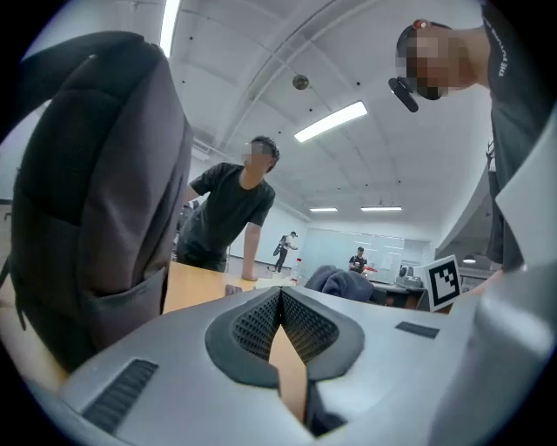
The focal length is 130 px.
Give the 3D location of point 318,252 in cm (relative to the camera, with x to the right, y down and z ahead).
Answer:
(179.8, 135.8, 576.6)

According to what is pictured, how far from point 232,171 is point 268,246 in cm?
509.8

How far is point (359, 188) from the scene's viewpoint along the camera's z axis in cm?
422.2

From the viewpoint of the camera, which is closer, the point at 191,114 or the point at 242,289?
the point at 242,289

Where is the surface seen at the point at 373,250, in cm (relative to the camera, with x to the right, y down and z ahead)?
(353.7, 105.5, 426.9)

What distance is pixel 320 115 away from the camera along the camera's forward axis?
2.220 metres

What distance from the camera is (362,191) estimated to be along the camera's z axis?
168.52 inches

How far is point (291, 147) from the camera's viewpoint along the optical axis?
3.469 m

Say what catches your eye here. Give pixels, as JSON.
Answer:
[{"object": "backpack", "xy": [97, 192]}]

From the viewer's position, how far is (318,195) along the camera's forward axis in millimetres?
5808

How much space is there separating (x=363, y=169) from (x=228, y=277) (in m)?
4.214

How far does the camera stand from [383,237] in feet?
13.750

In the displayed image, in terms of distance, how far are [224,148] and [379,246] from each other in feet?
21.605

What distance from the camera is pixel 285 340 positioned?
321 millimetres

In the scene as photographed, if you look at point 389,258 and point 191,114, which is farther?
point 389,258

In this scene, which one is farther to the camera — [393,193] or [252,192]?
[393,193]

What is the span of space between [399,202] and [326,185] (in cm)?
293.1

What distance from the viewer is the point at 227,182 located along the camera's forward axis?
2.518 ft
